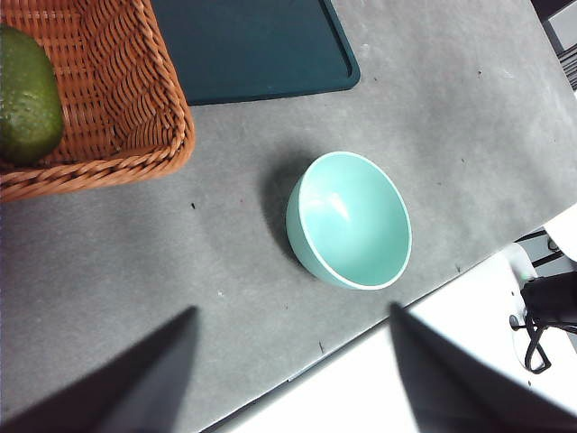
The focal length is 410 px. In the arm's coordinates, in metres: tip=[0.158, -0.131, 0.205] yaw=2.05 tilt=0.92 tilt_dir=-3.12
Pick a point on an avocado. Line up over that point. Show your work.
Avocado: at (27, 95)
Going straight down, the gripper lands at: (153, 368)
Offset right in the image ≈ -0.101 m
Offset up in the image ≈ 0.133 m
Image right, in the arm's axes = (cos(yaw), sin(yaw)) = (cos(2.05), sin(2.05)) = (-0.461, 0.887)
Image up, in the arm's axes = (-sin(yaw), cos(yaw)) = (-0.887, -0.461)
Move = offset right × image right + offset up × image up = -0.101 × (-0.461, 0.887) + 0.133 × (-0.887, -0.461) = (-0.071, -0.151) m
Goal = tip + move = (0.158, -0.131) + (-0.071, -0.151) = (0.087, -0.282) m
Length of the move = √((-0.071)² + (-0.151)²) = 0.167 m
Already lined up (within 0.02 m)? 0.167 ≥ 0.02, so no
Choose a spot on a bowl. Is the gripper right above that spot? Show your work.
Bowl: at (351, 221)
Going straight down, the gripper lands at: (153, 368)
Offset right in the image ≈ 0.168 m
Offset up in the image ≈ 0.141 m
Image right, in the arm's axes = (cos(yaw), sin(yaw)) = (cos(2.05), sin(2.05)) = (-0.461, 0.887)
Image up, in the arm's axes = (-sin(yaw), cos(yaw)) = (-0.887, -0.461)
Move = offset right × image right + offset up × image up = 0.168 × (-0.461, 0.887) + 0.141 × (-0.887, -0.461) = (-0.203, 0.084) m
Goal = tip + move = (0.158, -0.131) + (-0.203, 0.084) = (-0.045, -0.047) m
Length of the move = √((-0.203)² + 0.084²) = 0.220 m
Lined up (within 0.02 m)? 0.220 ≥ 0.02, so no
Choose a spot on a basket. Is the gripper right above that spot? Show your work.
Basket: at (136, 100)
Going straight down, the gripper lands at: (153, 368)
Offset right in the image ≈ -0.045 m
Offset up in the image ≈ 0.170 m
Image right, in the arm's axes = (cos(yaw), sin(yaw)) = (cos(2.05), sin(2.05)) = (-0.461, 0.887)
Image up, in the arm's axes = (-sin(yaw), cos(yaw)) = (-0.887, -0.461)
Move = offset right × image right + offset up × image up = -0.045 × (-0.461, 0.887) + 0.170 × (-0.887, -0.461) = (-0.130, -0.118) m
Goal = tip + move = (0.158, -0.131) + (-0.130, -0.118) = (0.028, -0.249) m
Length of the move = √((-0.130)² + (-0.118)²) = 0.176 m
Lined up (within 0.02 m)? 0.176 ≥ 0.02, so no
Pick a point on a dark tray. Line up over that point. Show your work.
Dark tray: at (253, 46)
Going straight down, the gripper lands at: (153, 368)
Offset right in the image ≈ 0.052 m
Offset up in the image ≈ 0.302 m
Image right, in the arm's axes = (cos(yaw), sin(yaw)) = (cos(2.05), sin(2.05)) = (-0.461, 0.887)
Image up, in the arm's axes = (-sin(yaw), cos(yaw)) = (-0.887, -0.461)
Move = offset right × image right + offset up × image up = 0.052 × (-0.461, 0.887) + 0.302 × (-0.887, -0.461) = (-0.292, -0.093) m
Goal = tip + move = (0.158, -0.131) + (-0.292, -0.093) = (-0.134, -0.224) m
Length of the move = √((-0.292)² + (-0.093)²) = 0.306 m
Already lined up (within 0.02 m)? 0.306 ≥ 0.02, so no
